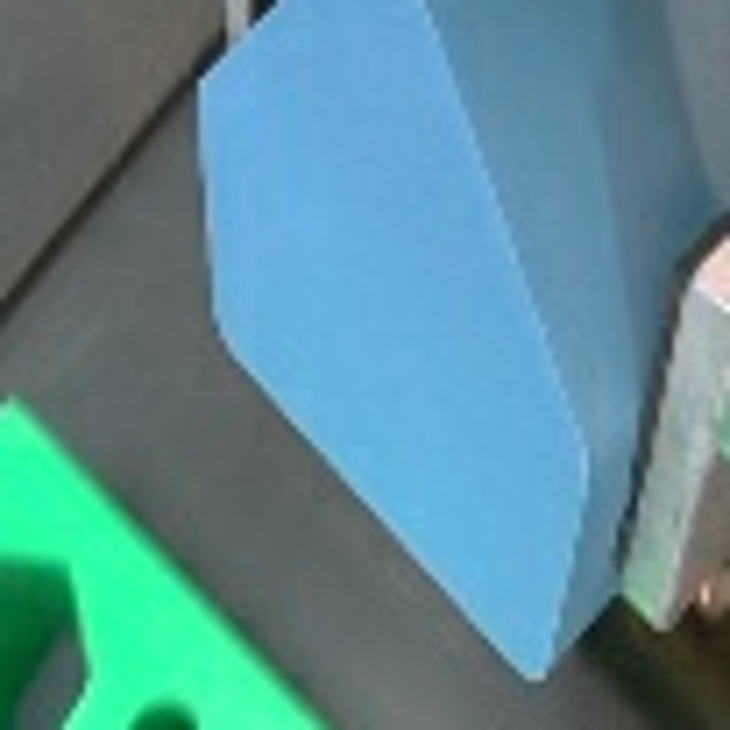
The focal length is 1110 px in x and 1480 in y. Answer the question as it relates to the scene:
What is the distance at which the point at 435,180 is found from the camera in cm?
12.3

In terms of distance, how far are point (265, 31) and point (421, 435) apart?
42mm

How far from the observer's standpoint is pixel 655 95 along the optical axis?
12.9 centimetres

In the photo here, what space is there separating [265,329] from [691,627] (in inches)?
7.03

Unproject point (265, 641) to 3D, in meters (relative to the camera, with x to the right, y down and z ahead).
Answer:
(-0.030, 0.063, 0.334)

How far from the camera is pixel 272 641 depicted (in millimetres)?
333

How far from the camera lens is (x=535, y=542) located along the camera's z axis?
13.0 centimetres

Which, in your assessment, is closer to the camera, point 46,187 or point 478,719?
point 478,719

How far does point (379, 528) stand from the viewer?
337mm

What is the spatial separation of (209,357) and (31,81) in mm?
93

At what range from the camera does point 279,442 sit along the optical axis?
0.36 meters

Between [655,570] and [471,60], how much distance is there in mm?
49

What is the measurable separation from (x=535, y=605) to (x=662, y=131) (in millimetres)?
44

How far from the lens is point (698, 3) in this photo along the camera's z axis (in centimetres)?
13.7

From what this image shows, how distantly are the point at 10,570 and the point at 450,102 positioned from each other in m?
0.23

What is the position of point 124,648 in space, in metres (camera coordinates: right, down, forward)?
(-0.063, 0.056, 0.289)

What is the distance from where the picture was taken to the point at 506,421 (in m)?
0.13

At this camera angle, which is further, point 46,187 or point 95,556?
point 46,187

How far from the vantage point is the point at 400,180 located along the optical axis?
0.421 feet

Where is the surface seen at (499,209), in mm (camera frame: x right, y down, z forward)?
(14, -12, 117)
